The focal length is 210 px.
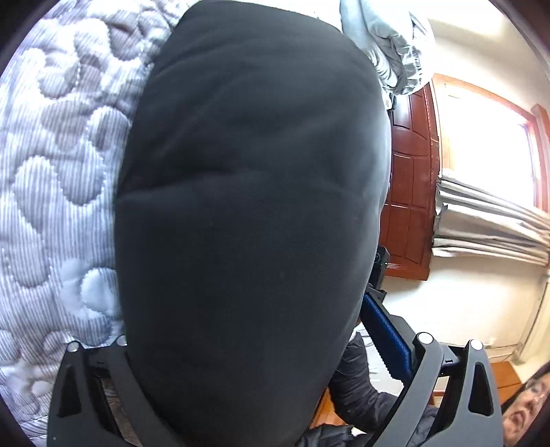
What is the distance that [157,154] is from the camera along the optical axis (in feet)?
0.201

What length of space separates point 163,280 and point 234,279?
0.024m

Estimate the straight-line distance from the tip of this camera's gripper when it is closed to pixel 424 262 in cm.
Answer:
147.0

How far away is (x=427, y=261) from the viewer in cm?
116.5

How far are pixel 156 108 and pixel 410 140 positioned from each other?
5.138 feet

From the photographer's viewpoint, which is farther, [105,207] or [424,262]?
[424,262]

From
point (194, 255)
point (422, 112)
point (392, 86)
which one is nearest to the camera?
point (194, 255)

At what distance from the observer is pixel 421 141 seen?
3.638ft

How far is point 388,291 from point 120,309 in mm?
1560

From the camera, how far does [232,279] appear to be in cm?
6.3

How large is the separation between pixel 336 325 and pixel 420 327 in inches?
69.92

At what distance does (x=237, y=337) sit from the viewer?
0.213ft

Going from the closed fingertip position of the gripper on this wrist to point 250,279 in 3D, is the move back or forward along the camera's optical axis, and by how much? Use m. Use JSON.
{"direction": "back", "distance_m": 0.066}

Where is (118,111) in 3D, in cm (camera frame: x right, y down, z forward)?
(-6.9, -5.4, 6.2)

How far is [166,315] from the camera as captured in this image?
2.42 inches

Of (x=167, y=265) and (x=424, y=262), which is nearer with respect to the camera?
(x=167, y=265)

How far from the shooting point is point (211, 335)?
0.205 feet

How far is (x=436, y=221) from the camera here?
1099 millimetres

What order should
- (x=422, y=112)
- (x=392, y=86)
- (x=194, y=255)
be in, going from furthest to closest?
(x=422, y=112)
(x=392, y=86)
(x=194, y=255)

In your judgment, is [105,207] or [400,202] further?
[400,202]

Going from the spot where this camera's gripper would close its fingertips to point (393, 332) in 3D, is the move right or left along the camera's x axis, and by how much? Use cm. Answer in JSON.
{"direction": "right", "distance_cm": 5.3}

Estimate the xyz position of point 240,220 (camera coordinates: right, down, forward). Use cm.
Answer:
(-1.0, -0.4, 6.1)

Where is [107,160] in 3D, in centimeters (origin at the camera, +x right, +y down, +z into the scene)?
(-7.0, -3.1, 6.4)

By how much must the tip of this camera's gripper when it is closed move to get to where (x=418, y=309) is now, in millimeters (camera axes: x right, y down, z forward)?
(1094, 539, 1121)

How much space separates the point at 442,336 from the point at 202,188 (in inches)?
79.66

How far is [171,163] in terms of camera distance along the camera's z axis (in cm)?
6.0

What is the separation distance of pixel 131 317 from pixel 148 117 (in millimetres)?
78
